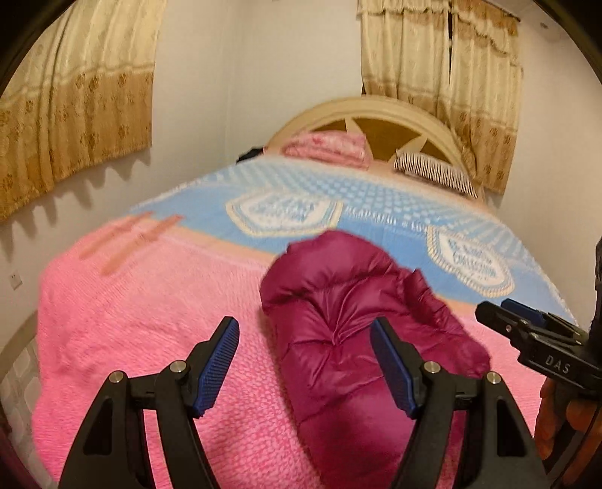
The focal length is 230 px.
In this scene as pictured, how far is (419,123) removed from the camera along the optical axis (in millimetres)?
1418

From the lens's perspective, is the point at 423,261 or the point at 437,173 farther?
the point at 437,173

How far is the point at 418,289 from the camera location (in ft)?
0.870

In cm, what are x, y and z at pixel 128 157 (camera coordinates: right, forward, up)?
(-112.4, 107.2, 65.5)

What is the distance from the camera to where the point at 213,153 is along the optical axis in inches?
75.35

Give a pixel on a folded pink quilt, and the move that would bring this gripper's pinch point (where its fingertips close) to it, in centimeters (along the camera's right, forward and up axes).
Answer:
[327, 145], offset (15.6, 122.5, 76.0)

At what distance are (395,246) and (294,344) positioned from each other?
435 mm

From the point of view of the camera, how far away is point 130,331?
0.242m

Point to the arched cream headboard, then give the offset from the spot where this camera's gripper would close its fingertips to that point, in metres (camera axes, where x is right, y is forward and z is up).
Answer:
(376,108), offset (0.580, 1.342, 1.207)

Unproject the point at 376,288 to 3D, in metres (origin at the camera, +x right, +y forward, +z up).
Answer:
(0.079, 0.240, -0.032)

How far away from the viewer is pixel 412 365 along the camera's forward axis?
72 mm

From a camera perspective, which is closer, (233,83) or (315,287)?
(315,287)

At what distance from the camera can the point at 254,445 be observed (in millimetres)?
164

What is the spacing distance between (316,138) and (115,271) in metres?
1.387

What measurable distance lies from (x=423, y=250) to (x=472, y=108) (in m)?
1.682

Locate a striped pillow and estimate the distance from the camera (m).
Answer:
(432,169), 1.319 m

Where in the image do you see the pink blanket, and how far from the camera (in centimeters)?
[132, 319], 26.0 centimeters

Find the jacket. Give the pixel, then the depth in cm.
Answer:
[349, 319], 22.0 cm

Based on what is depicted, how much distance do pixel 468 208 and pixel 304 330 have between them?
1.304m

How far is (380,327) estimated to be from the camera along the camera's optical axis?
0.324 feet

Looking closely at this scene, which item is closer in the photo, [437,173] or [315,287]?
[315,287]

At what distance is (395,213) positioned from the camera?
0.749m
